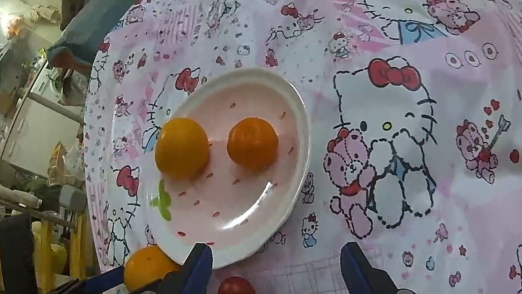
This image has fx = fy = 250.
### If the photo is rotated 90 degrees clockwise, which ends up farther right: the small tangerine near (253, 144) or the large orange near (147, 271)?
the small tangerine

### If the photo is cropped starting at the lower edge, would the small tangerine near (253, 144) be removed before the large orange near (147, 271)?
no

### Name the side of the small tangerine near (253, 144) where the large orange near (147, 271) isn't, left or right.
right

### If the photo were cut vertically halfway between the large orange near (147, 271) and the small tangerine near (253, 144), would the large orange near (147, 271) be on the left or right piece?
left

